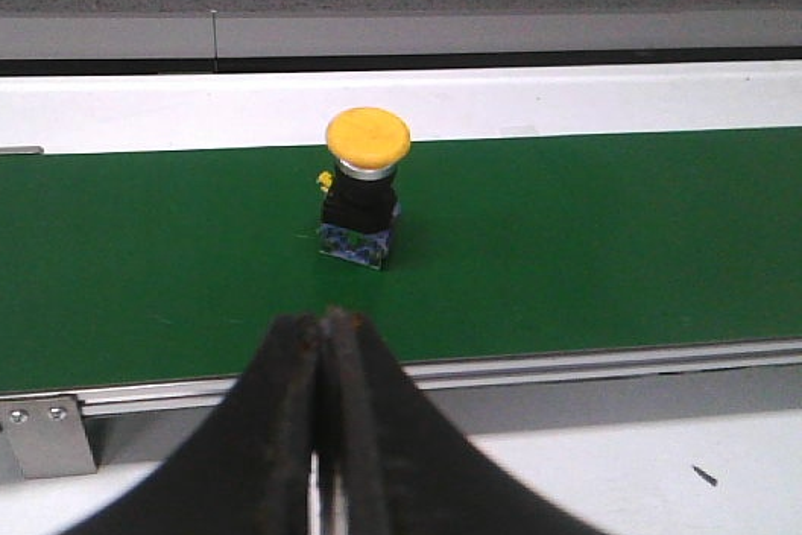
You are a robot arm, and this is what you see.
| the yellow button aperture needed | 1.4 inches |
